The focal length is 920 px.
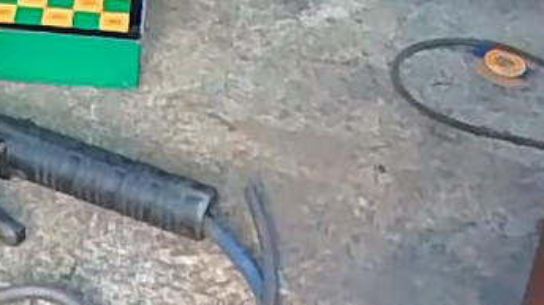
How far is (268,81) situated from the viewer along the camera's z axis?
700 millimetres

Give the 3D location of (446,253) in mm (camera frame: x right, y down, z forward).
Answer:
(111, 64, 605)

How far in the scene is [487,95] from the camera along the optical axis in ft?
2.397

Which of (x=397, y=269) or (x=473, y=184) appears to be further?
(x=473, y=184)

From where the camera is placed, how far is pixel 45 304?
20.54 inches

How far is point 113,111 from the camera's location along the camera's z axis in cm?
65.3

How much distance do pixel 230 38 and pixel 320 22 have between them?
3.33 inches

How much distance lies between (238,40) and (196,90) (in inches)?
3.01

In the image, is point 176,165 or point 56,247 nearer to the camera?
point 56,247

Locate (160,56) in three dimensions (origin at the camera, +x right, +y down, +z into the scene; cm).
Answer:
(-8.5, -7.4, 70.0)

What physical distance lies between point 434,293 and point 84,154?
23.1 cm

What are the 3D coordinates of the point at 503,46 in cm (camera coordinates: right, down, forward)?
(19.2, -8.8, 77.8)

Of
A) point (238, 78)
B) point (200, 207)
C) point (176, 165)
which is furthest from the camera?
point (238, 78)

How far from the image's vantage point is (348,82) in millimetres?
718

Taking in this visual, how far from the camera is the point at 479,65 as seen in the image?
2.494 feet

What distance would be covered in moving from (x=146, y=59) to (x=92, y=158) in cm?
15.3

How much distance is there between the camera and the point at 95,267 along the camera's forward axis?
552mm

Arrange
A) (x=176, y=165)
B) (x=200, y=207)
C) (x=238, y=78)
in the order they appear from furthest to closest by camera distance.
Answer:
(x=238, y=78) > (x=176, y=165) > (x=200, y=207)

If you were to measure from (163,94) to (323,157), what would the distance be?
4.94 inches

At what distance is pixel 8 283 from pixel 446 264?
0.271 m

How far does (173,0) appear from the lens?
757mm

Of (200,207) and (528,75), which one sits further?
(528,75)

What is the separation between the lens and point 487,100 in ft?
2.385
